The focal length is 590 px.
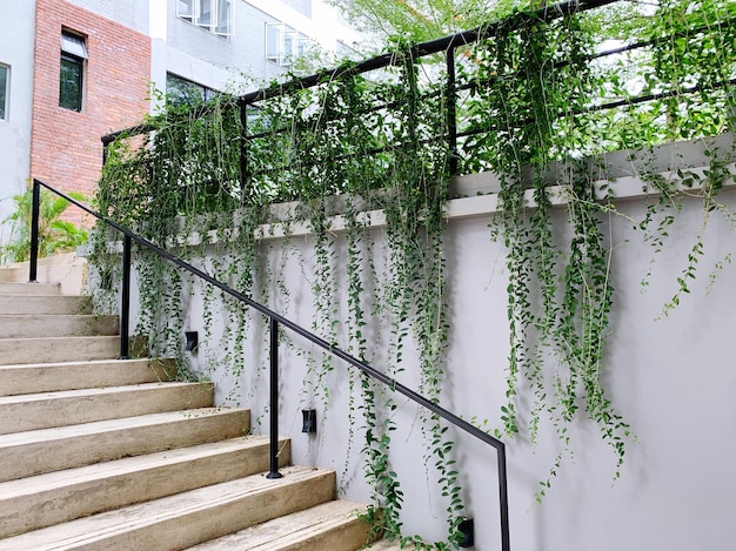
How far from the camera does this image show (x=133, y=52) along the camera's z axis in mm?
8938

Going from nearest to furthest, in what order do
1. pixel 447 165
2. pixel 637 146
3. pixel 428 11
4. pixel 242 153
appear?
pixel 637 146
pixel 447 165
pixel 242 153
pixel 428 11

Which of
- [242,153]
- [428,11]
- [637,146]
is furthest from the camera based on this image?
[428,11]

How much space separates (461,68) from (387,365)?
1461 millimetres

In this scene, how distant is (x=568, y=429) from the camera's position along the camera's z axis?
8.00ft

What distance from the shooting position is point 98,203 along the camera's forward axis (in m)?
4.30

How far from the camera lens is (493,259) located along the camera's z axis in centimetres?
265

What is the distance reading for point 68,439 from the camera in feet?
8.82

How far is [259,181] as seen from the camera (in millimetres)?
3520

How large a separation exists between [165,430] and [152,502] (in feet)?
1.58

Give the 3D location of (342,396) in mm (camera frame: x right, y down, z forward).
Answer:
(-134, 643, 3158)

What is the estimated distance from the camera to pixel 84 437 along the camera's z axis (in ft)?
8.98

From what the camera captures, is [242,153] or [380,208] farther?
[242,153]

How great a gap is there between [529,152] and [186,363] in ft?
8.27

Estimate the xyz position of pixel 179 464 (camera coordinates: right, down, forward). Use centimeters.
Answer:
(-88, 89, 279)

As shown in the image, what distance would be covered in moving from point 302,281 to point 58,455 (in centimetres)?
144

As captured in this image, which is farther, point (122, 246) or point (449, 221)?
point (122, 246)

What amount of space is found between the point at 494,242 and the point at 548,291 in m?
0.36

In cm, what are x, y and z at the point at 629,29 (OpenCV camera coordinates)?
(113, -106, 257)

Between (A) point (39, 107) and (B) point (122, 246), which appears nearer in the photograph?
(B) point (122, 246)

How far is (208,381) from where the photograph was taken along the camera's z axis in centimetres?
372

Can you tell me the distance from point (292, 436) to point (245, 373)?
19.8 inches

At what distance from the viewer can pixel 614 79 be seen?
238 centimetres
